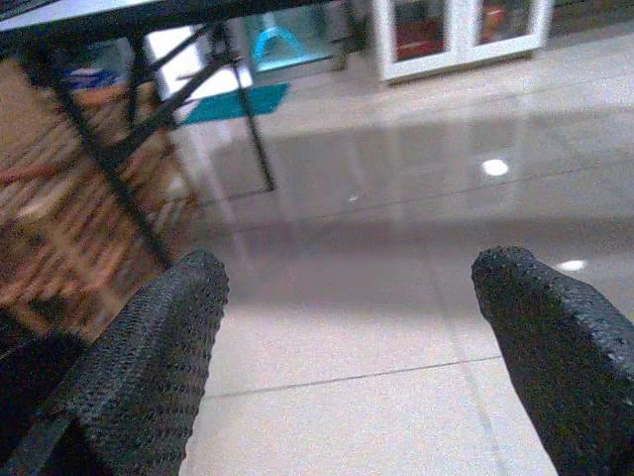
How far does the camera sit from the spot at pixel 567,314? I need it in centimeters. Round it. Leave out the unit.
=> 7
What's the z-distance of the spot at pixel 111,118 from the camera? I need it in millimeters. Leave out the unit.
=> 935
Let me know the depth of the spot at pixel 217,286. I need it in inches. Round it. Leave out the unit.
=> 4
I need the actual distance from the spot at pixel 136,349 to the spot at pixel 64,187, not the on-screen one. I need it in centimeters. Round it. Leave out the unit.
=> 79
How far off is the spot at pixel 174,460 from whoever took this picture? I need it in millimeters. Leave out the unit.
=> 73
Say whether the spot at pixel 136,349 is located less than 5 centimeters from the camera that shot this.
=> No.
